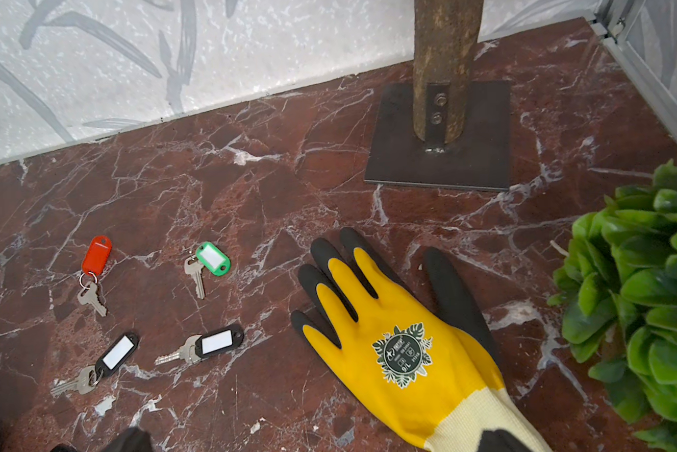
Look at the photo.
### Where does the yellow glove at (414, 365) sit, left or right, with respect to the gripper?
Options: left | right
right

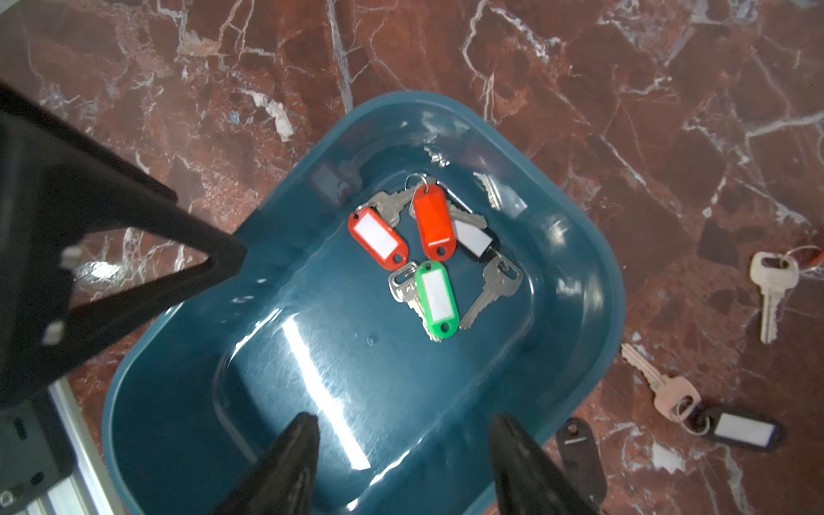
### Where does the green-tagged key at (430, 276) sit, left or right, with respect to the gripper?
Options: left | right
right

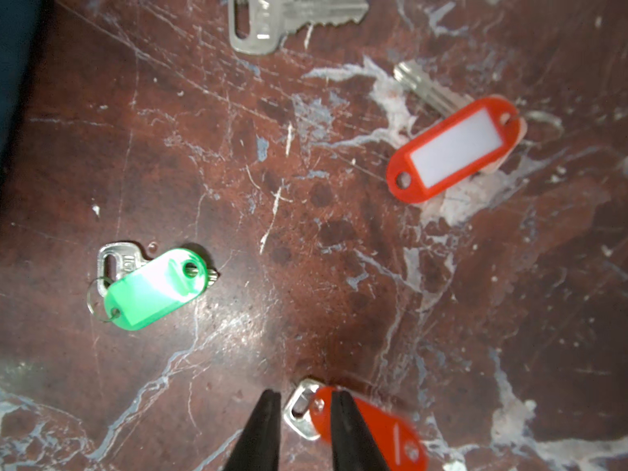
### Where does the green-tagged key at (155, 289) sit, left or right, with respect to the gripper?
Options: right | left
left

